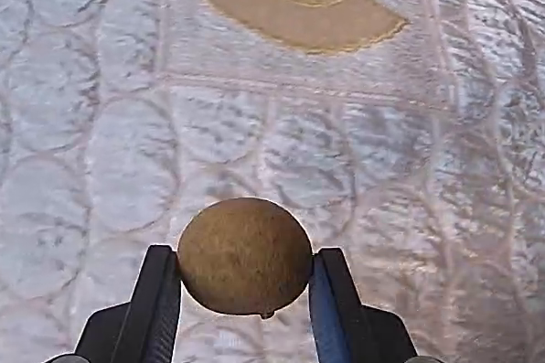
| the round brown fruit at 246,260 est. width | 0.028 m |
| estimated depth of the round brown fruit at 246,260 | 0.109 m |
